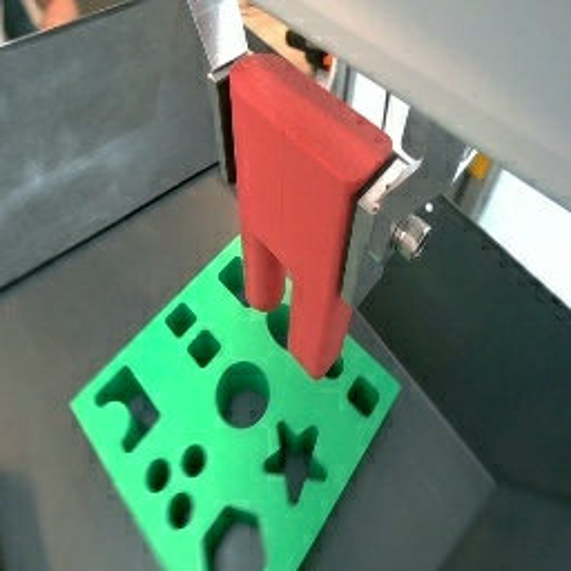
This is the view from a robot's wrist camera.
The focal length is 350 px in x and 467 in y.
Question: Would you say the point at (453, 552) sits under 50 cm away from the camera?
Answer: Yes

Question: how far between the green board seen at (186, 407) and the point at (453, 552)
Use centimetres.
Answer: ~26.9 cm

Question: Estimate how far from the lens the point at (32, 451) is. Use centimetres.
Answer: Close to 36.2 cm.

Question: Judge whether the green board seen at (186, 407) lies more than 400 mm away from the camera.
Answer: No

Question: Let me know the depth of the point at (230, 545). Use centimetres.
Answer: 32.1 cm or so.

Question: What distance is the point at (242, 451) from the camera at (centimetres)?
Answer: Maybe 31.3 cm.

